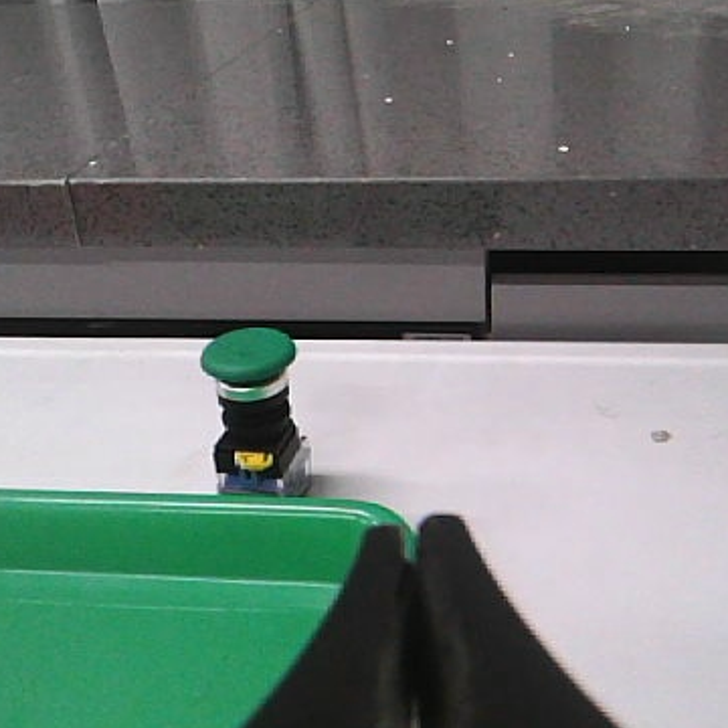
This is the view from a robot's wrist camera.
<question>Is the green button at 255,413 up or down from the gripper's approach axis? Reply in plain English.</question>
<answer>For pointing at the green button at 255,413, the required vertical shift in the tool frame is down.</answer>
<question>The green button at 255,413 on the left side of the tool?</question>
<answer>Yep</answer>
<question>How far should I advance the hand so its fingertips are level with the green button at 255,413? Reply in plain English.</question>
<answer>Counting only the direction the gripper points, the green button at 255,413 is ahead of the jaw tips by 26.2 cm.</answer>
